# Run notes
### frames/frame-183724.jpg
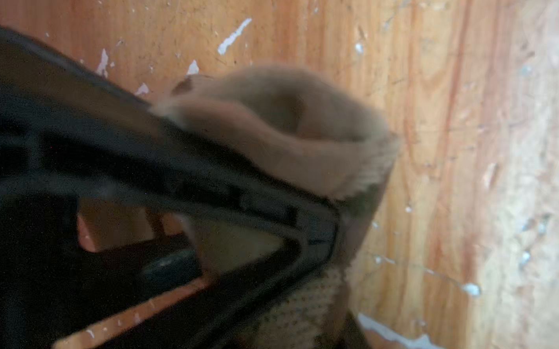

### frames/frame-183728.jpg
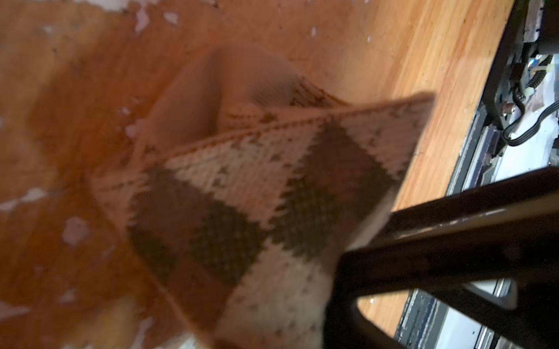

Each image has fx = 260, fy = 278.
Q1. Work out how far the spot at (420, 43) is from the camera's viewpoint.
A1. 14.4 centimeters

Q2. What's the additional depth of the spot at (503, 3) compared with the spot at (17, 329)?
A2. 14.6 centimeters

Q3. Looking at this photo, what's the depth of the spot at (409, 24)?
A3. 13.3 centimeters

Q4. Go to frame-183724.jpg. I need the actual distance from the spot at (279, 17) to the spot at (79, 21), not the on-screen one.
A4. 13.0 centimeters

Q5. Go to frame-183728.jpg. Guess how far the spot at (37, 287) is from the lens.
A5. 6.3 centimeters

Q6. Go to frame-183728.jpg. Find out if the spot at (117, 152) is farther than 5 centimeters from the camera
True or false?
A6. true

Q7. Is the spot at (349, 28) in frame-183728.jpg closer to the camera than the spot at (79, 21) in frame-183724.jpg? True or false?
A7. true

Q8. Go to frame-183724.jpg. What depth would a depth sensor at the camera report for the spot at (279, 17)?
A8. 9.6 centimeters

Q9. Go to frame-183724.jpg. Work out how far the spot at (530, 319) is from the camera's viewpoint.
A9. 7.8 centimeters

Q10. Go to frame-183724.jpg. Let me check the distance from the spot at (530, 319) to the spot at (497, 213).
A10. 2.9 centimeters

